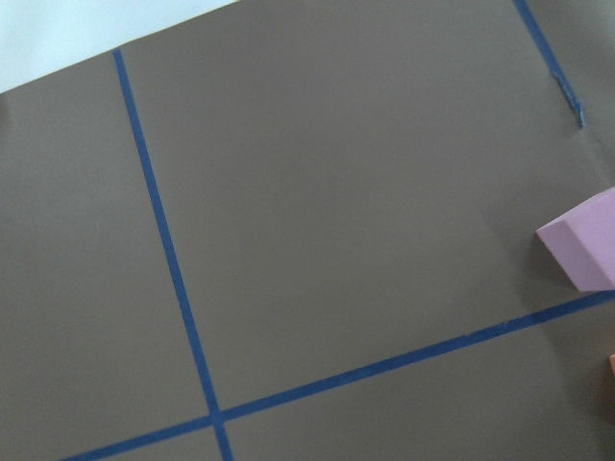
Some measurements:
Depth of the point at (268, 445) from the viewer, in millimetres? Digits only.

371

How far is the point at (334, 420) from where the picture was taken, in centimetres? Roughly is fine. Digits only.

37

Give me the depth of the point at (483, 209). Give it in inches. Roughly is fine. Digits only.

15

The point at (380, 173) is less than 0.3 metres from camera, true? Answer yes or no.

no

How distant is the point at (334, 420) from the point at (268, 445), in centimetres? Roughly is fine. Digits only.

6

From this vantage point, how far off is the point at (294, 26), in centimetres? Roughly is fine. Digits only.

41

